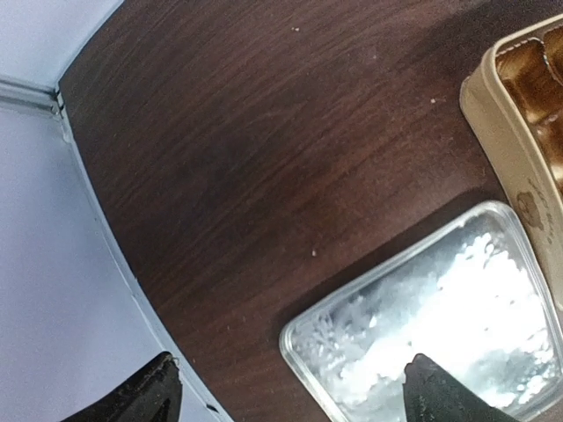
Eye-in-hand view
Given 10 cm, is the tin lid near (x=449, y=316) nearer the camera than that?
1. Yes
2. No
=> 2
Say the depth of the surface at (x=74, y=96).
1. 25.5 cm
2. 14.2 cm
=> 1
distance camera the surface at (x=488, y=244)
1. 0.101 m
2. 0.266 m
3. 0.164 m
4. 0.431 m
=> 3
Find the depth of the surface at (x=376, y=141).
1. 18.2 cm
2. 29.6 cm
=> 1
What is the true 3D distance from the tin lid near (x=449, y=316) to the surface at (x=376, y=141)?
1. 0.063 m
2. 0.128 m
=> 2
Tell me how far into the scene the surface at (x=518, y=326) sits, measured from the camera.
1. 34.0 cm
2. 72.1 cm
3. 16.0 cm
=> 3
